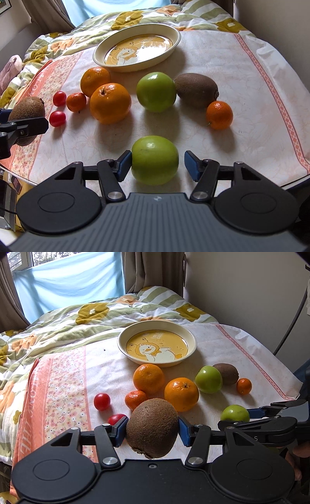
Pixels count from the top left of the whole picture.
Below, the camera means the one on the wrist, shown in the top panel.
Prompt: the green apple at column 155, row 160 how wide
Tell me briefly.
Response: Around 0.041 m, I'd say.

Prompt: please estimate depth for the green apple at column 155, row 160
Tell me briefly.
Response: 0.115 m, roughly.

